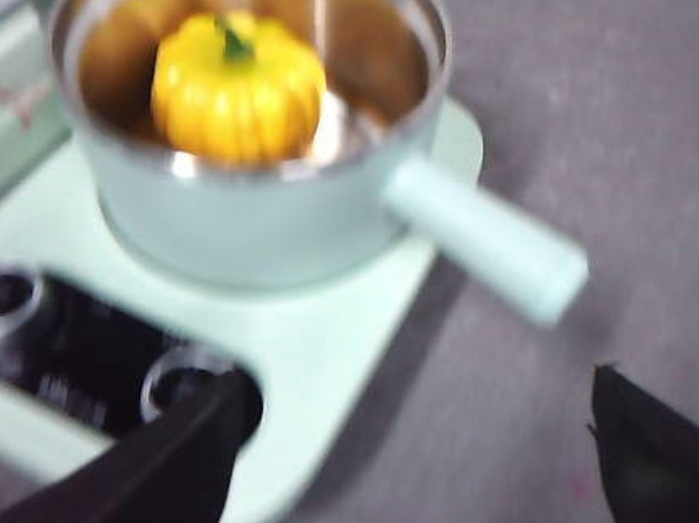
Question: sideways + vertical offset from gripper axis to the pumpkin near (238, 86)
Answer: 8.0 cm left / 1.0 cm up

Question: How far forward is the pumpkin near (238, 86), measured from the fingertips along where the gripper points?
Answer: 21.9 cm

